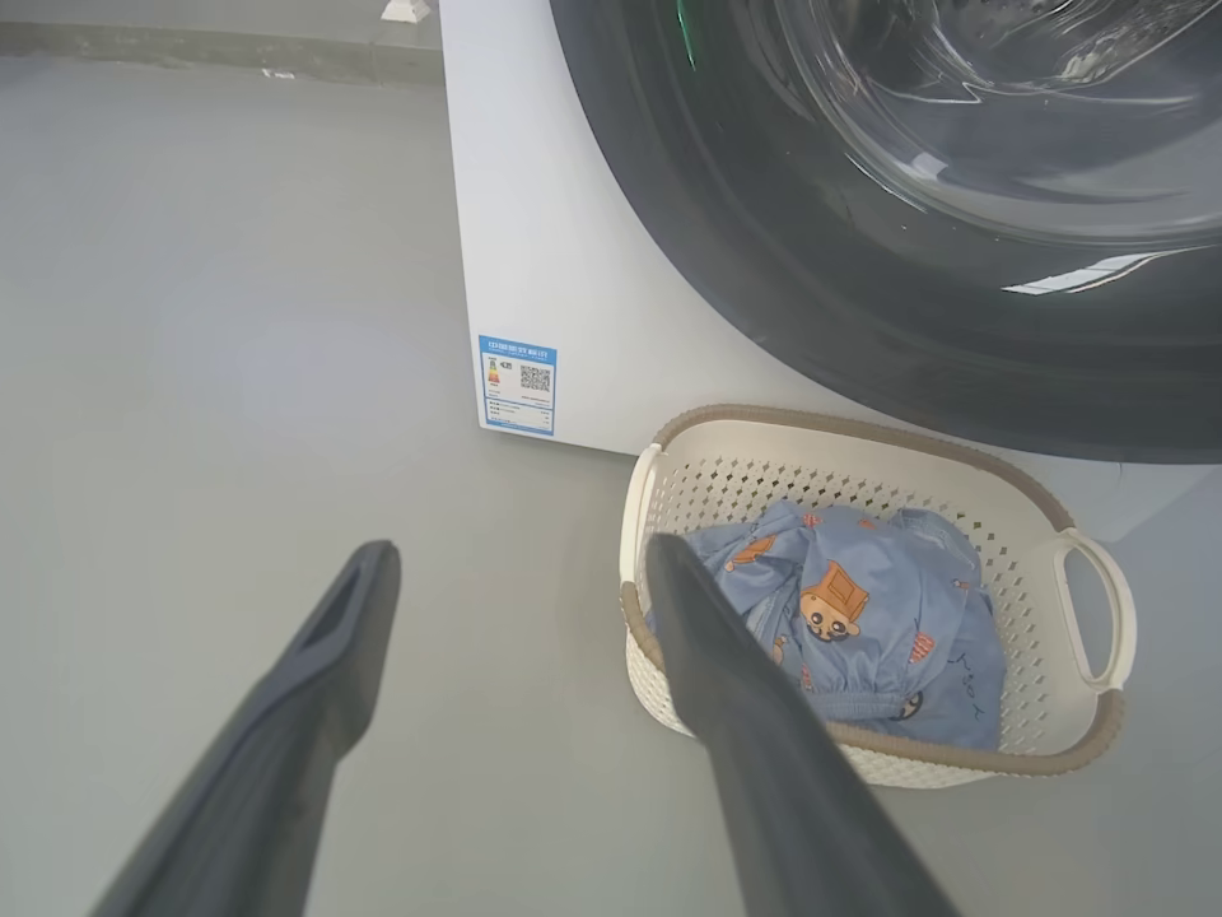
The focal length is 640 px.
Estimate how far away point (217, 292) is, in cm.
72.8
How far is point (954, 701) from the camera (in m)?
0.385
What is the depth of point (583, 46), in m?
0.297
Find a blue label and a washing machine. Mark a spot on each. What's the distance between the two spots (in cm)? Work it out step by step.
Blue label: at (516, 385), depth ≈ 53.6 cm
Washing machine: at (553, 254), depth ≈ 42.5 cm
Offset in the image plane ≈ 8.3 cm
Depth offset = 53.6 - 42.5 = 11.1 cm
Distance = √(offset in the image plane² + depth offset²) = √(8.3² + 11.1²) = 13.9 cm
